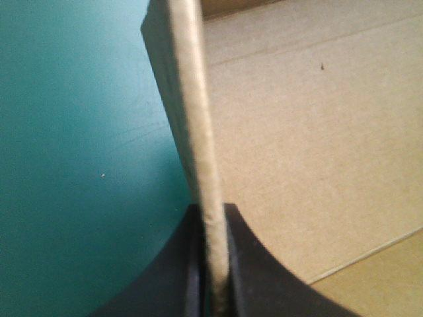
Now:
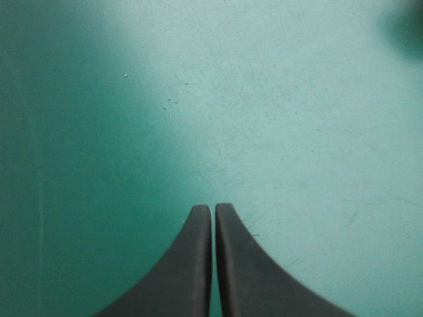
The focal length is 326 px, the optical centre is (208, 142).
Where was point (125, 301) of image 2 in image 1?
on the gripper
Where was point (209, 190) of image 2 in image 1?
out of view
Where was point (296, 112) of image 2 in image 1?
hidden
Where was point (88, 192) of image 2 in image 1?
out of view
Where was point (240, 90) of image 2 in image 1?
hidden
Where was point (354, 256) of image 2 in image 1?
out of view
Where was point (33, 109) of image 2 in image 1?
out of view
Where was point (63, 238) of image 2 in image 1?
out of view
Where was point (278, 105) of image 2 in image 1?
hidden
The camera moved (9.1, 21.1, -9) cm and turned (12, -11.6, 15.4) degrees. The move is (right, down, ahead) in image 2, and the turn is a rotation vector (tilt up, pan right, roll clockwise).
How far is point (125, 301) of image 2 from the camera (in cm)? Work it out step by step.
In image 1: it moves with the camera, so can't triangulate
Depth ~ 6.4 cm
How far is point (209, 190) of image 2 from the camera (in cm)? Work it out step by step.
In image 1: out of view, so can't triangulate
Depth ~ 35.5 cm
